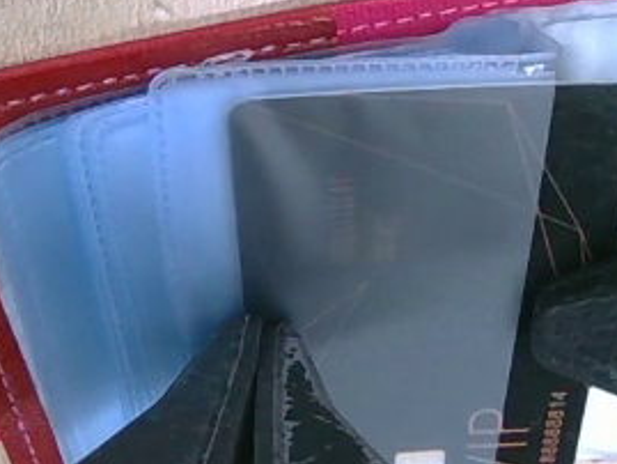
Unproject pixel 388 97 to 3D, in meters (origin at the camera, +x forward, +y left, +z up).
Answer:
(0.127, -0.010, 0.017)

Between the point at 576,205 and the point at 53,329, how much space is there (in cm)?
7.5

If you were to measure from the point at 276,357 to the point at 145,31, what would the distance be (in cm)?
4.5

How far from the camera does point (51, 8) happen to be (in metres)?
0.120

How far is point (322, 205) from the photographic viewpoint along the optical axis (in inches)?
5.33

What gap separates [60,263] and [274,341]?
0.098ft

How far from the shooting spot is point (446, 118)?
0.130m

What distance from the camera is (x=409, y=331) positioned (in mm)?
151

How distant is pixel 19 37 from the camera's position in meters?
0.121

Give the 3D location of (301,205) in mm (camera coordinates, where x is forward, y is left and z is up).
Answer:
(135, 1, 4)

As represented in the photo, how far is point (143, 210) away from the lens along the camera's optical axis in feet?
0.428

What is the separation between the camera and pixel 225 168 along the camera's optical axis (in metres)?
0.130

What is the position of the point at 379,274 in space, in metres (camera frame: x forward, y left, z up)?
(0.143, -0.010, -0.006)

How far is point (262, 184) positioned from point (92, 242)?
0.93 inches

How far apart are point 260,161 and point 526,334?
5.2 centimetres

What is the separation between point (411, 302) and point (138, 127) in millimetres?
49

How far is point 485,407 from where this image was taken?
0.533 feet

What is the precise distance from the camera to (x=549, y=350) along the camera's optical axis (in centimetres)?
14.8
